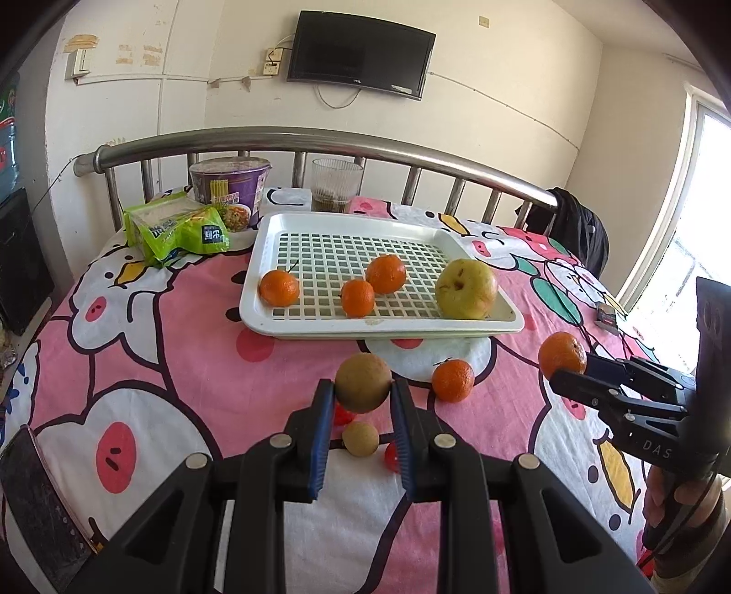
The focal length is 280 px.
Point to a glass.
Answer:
(336, 185)

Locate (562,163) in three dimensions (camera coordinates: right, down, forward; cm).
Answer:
(159.7, -119.9, 155.7)

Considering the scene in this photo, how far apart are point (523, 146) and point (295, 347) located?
2.121 meters

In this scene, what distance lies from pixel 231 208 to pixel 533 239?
2.585 ft

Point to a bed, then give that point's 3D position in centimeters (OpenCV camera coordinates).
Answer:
[192, 366], at (-14.8, 4.5, 21.2)

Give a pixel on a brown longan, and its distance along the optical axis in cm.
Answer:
(363, 382), 11.6 cm

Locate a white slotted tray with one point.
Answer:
(274, 231)

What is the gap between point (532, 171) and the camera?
1614mm

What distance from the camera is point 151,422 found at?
162mm

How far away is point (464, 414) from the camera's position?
0.233m

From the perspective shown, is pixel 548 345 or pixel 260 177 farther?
pixel 260 177

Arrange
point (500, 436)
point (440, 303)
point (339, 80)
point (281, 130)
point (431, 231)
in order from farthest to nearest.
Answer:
point (339, 80) → point (281, 130) → point (431, 231) → point (440, 303) → point (500, 436)

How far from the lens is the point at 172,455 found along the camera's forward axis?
0.151 m

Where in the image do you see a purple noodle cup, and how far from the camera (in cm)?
(229,194), 34.5 cm

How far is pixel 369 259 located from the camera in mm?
383

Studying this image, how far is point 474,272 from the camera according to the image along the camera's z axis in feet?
0.884

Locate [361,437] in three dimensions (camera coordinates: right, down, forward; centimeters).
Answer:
(0.0, 8.5, 18.2)

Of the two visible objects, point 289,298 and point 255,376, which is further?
point 289,298

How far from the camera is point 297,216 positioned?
0.404 metres

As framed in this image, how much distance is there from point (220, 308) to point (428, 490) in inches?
10.75

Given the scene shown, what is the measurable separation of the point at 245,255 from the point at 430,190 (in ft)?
5.376

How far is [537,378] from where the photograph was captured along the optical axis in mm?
284
